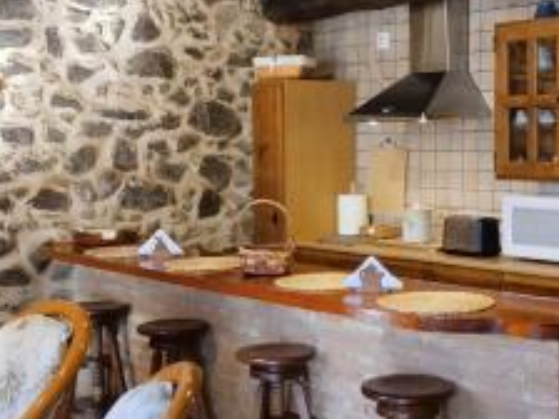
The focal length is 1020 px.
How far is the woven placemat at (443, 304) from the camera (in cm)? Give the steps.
Endpoints: (377, 302), (495, 302)
Real size ≈ 37.5 cm
Size in the image = 495 - 377 = 118 px
Depth = focal length × real size / size in the image = 1020 × 37.5 / 118 = 324.2 cm
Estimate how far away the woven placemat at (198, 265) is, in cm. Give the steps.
Endpoints: (164, 266), (241, 263)
Real size ≈ 31.7 cm
Size in the image = √((241 - 164)² + (266 - 263)²) = 77 px
Depth = focal length × real size / size in the image = 1020 × 31.7 / 77 = 419.9 cm
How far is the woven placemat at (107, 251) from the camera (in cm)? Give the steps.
Endpoints: (84, 252), (137, 252)
Real size ≈ 24.9 cm
Size in the image = 137 - 84 = 53 px
Depth = focal length × real size / size in the image = 1020 × 24.9 / 53 = 479.2 cm
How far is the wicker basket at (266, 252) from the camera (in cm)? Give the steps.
Endpoints: (265, 198), (265, 276)
Real size ≈ 30.6 cm
Size in the image = 276 - 198 = 78 px
Depth = focal length × real size / size in the image = 1020 × 30.6 / 78 = 400.2 cm
